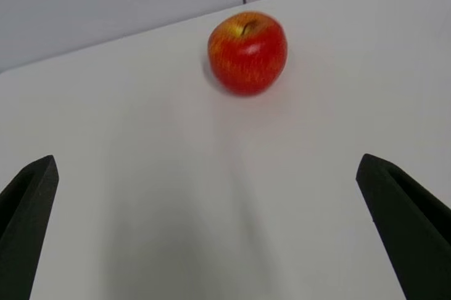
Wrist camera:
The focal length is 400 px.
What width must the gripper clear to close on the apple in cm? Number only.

7.9

